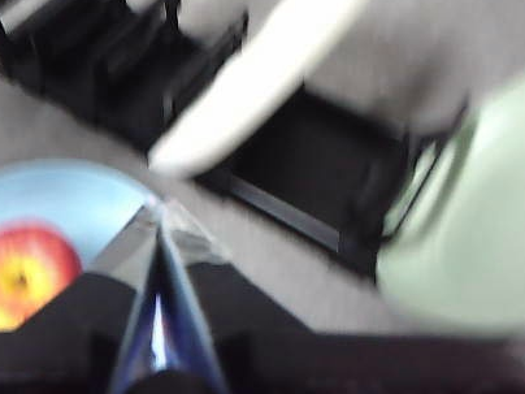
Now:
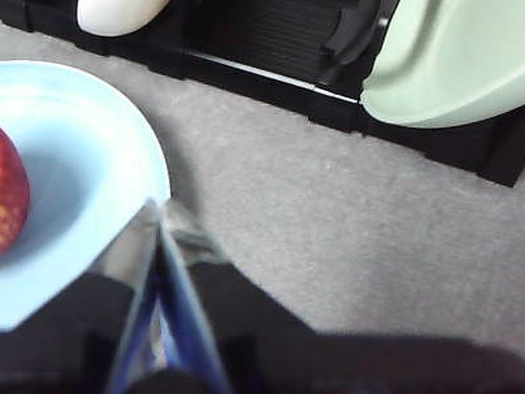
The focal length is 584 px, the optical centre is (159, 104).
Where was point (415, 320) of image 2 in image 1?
out of view
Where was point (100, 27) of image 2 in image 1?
[166, 169]
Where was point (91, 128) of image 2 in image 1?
hidden
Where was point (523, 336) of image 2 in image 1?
out of view
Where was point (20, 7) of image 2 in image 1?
[91, 111]
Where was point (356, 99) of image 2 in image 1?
[372, 264]
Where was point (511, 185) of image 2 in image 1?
hidden
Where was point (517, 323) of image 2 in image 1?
out of view
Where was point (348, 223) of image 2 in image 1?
hidden
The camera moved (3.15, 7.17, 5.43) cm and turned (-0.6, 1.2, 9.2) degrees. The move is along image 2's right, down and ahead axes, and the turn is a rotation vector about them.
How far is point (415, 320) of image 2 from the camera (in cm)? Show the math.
Same point in image 1: out of view, so can't triangulate
Depth ≈ 24.7 cm
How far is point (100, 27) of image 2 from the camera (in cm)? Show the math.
Same point in image 1: (166, 169)
Lens distortion: small
Corrected for the turn = (166, 169) rotated by (0.6, -1.2, -9.2) degrees = (164, 162)
Disparity in y = 162 - 27 = 135 px
Pixels from centre = 162 - 104 = 58 px
Depth = (focal length × move down - pixels from centre × move ahead) / disparity = (584 × 7.17 - 58 × 5.43) / 135 = (4187.28 - 314.94) / 135 = 3872.34 / 135 = 28.7 cm
